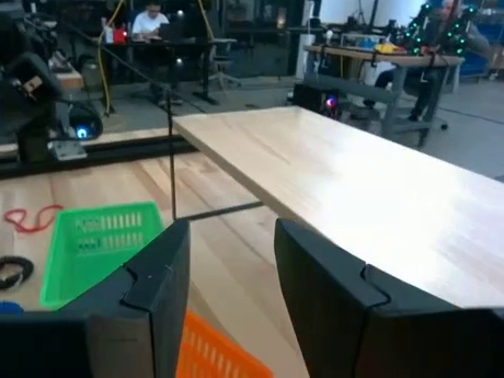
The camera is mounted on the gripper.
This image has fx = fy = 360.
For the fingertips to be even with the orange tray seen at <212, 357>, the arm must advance 10 centimeters.
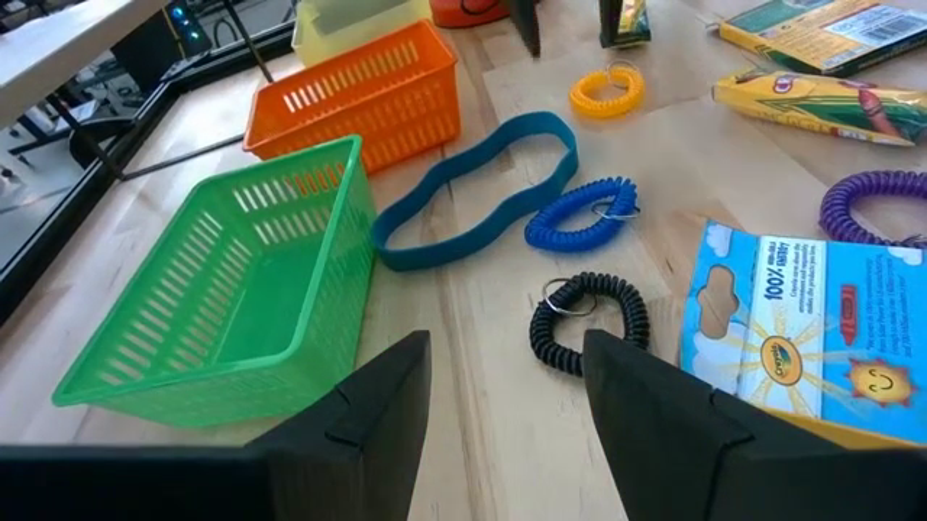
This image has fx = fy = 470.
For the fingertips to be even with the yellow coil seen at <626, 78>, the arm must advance 25 centimeters.
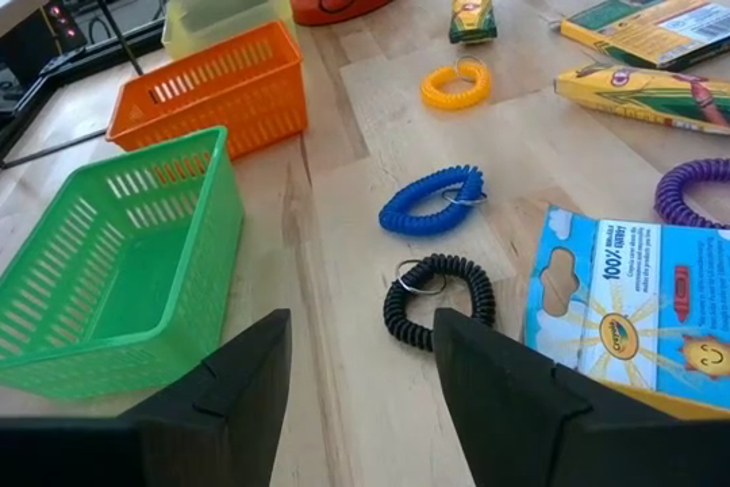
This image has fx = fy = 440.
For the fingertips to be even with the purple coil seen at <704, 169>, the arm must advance 11 centimeters.
